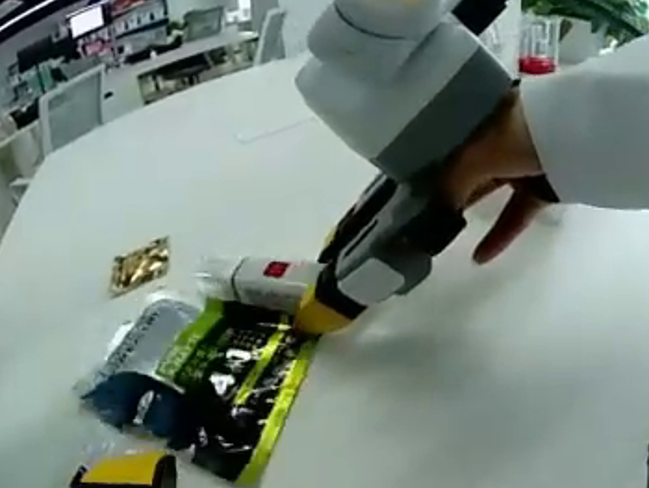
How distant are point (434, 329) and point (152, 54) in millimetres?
3039

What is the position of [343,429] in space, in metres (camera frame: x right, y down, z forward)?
(0.007, 0.096, 0.190)

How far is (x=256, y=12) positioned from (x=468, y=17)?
3269 millimetres

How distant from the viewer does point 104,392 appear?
0.764 feet

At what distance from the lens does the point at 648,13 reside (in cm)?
68.3

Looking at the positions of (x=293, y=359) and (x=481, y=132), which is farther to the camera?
(x=293, y=359)

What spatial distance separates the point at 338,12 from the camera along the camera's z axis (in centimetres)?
11.9

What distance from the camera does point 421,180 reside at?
154 mm

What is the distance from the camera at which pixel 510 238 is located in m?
0.200

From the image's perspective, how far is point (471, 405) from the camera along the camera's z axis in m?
0.185

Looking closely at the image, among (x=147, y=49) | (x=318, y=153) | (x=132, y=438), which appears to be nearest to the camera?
(x=132, y=438)

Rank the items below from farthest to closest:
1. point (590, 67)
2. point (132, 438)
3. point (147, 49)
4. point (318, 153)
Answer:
point (147, 49), point (318, 153), point (132, 438), point (590, 67)

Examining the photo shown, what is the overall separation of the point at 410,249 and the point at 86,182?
620 mm

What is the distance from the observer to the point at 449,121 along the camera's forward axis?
0.133 metres

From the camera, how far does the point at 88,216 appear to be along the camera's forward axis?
1.533 ft

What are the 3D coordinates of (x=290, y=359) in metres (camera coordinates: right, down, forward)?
(-0.022, 0.069, 0.232)

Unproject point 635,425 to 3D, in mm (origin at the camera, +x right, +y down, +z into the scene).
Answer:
(162, 98, 145)

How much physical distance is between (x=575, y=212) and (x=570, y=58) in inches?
30.09

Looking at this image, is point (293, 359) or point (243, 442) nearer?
point (243, 442)

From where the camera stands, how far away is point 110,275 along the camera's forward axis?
1.135 ft

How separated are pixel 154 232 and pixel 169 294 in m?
0.111

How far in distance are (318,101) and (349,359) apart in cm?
14.7

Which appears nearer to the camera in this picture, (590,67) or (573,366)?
(590,67)
